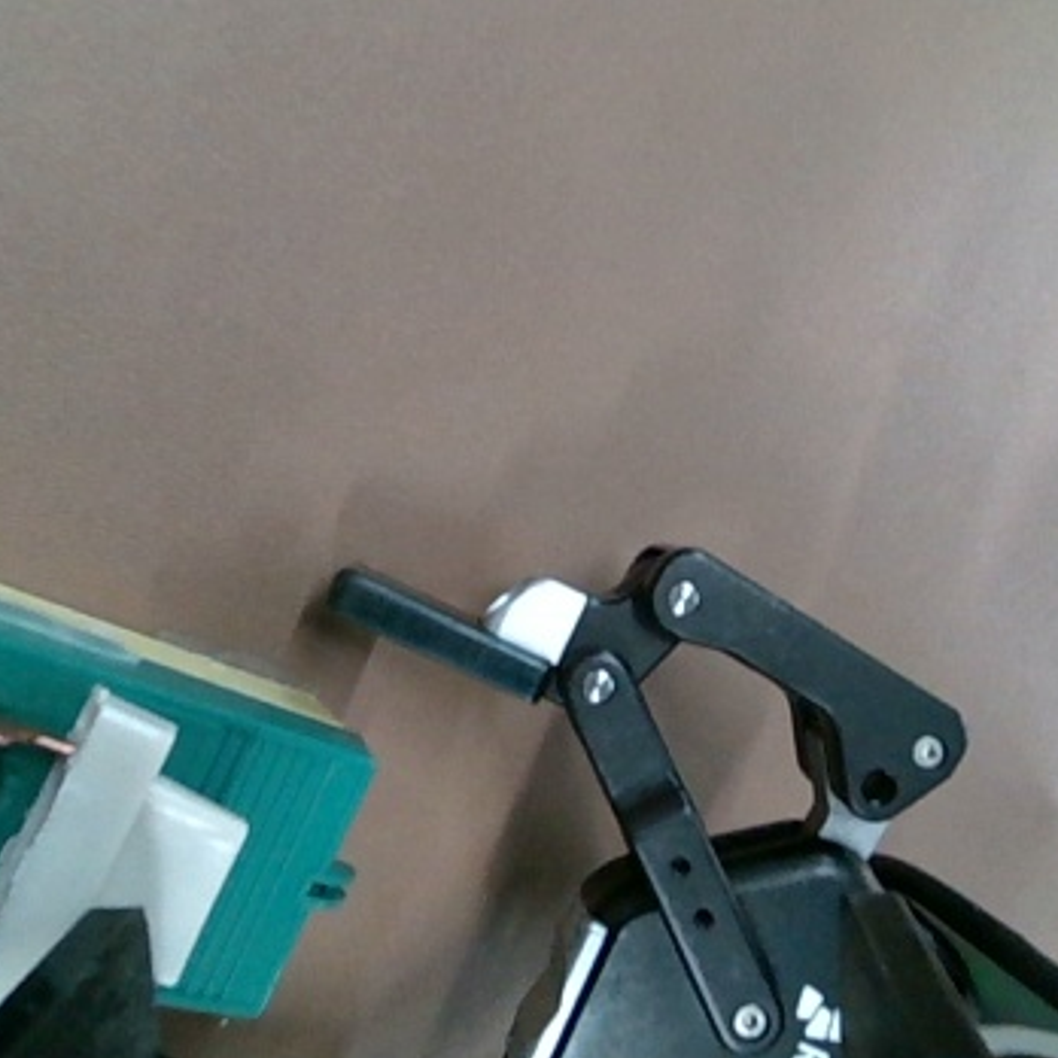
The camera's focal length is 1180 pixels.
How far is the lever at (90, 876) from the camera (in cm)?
16.0
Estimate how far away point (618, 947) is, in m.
0.181
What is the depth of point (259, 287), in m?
0.187
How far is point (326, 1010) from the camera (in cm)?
21.3
